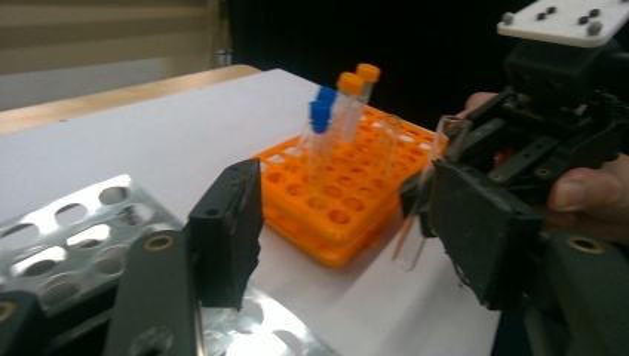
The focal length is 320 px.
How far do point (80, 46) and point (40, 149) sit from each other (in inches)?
53.44

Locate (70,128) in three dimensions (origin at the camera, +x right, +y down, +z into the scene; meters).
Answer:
(-0.287, -0.058, 0.377)

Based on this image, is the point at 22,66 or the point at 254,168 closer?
the point at 254,168

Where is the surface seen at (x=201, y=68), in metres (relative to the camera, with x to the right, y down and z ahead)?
(-0.644, -0.623, 1.843)

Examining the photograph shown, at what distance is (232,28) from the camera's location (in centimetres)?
143.0

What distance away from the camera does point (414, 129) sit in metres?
0.410

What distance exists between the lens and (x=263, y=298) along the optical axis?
0.157 metres

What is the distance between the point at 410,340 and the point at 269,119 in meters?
0.344

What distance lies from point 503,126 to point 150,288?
0.220 metres

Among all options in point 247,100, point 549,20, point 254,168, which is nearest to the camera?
point 254,168

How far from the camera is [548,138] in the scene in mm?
185

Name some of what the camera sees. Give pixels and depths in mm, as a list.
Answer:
- orange rack (334, 203): 263 mm

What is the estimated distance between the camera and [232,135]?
1.380ft

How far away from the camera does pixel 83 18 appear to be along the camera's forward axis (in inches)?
52.25

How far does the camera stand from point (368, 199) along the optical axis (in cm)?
27.6

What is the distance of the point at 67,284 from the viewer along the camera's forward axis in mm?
146

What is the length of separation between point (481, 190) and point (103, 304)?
0.089 meters

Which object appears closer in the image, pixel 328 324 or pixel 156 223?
pixel 156 223
